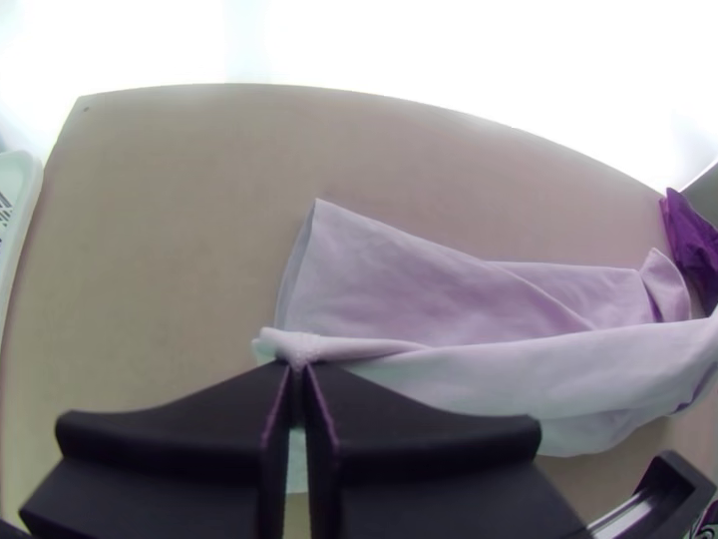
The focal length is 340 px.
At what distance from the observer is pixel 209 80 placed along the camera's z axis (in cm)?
48.1

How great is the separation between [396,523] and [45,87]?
0.745 meters

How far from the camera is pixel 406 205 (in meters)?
0.295

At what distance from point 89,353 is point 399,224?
10.38 inches

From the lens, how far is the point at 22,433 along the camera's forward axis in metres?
0.141

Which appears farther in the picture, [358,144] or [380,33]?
[380,33]

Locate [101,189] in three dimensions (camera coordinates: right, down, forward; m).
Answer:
(-0.217, -0.072, 0.228)

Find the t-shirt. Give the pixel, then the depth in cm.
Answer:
(441, 289), 26.6 cm

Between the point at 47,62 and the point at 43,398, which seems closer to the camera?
the point at 43,398

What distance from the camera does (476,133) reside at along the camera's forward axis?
36.2 centimetres

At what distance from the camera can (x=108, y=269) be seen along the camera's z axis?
20.9 cm

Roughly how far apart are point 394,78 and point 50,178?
1.766ft

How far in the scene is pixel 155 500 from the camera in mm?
30

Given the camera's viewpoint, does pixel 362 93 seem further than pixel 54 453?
Yes

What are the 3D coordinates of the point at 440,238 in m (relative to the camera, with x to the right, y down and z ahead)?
(0.071, -0.027, 0.291)

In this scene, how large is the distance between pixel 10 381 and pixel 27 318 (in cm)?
5.6

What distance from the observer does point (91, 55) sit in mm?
353

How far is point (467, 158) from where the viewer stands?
340mm

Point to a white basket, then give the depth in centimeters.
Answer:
(16, 250), 17.7 centimeters
